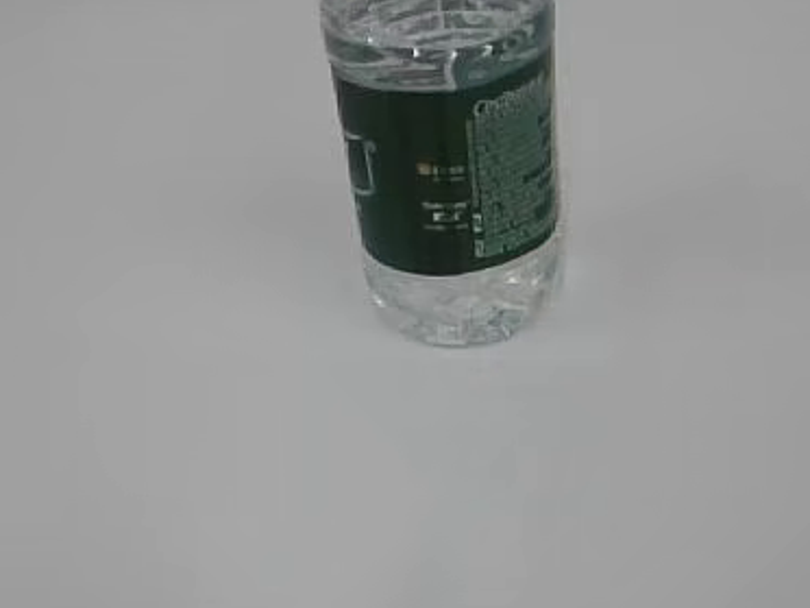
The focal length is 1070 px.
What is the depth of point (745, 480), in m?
0.27
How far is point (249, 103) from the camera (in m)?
0.44
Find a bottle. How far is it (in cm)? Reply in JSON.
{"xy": [443, 166], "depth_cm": 27.5}
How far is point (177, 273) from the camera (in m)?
0.36
